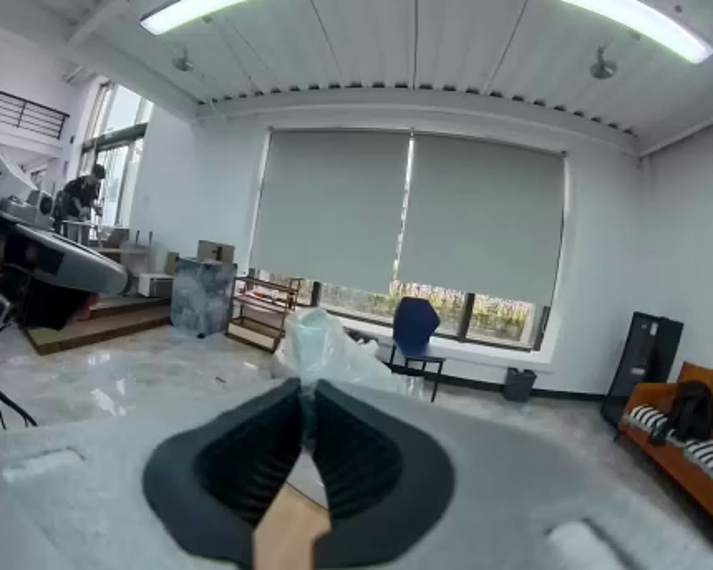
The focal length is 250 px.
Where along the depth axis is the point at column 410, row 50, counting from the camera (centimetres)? 169.0 cm.
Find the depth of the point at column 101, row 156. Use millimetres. Roughly 3431 mm.
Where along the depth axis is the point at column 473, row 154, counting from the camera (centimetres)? It's about 250.3 cm away.
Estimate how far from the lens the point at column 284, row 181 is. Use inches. The depth is 110.7 in.
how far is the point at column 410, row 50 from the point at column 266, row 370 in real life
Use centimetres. Somewhere around 317.7 cm.
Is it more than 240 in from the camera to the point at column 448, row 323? no
